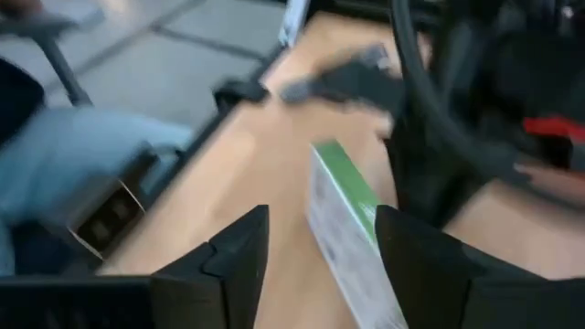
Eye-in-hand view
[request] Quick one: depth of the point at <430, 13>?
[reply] about 43.8 cm
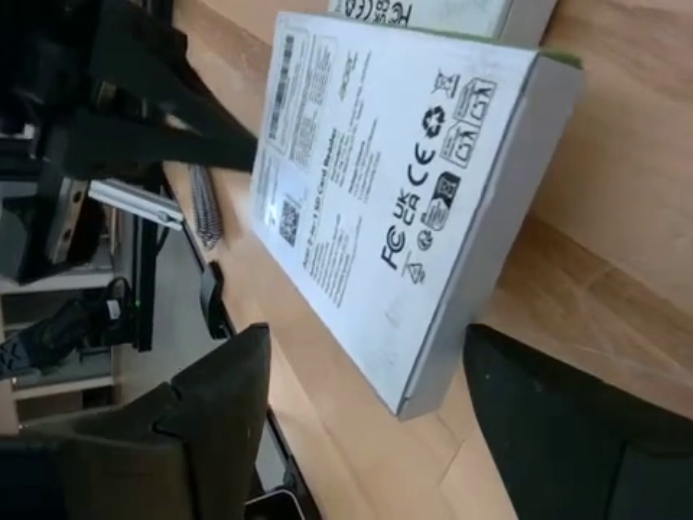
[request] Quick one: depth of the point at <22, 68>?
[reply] about 17.6 cm
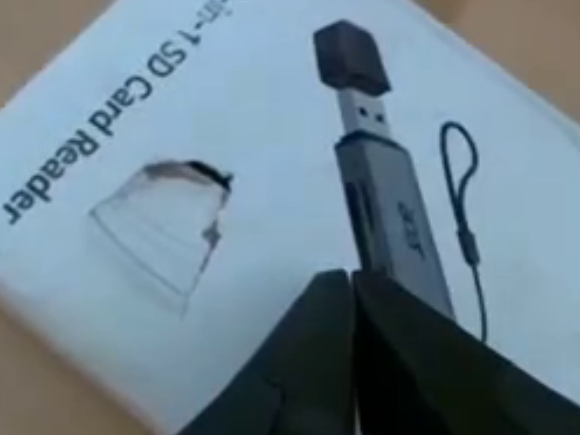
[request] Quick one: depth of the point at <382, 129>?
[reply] about 12.8 cm
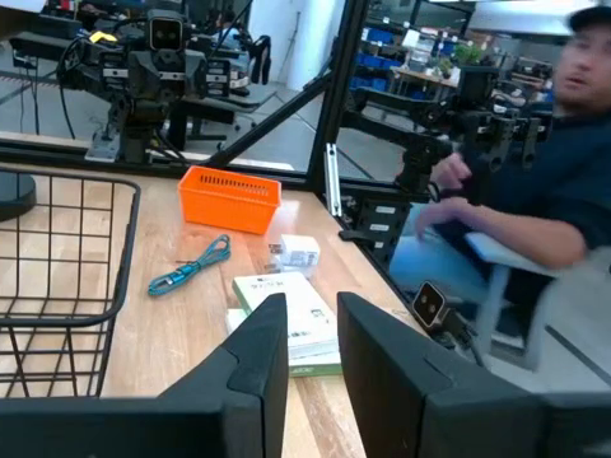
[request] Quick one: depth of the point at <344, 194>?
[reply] about 87.9 cm
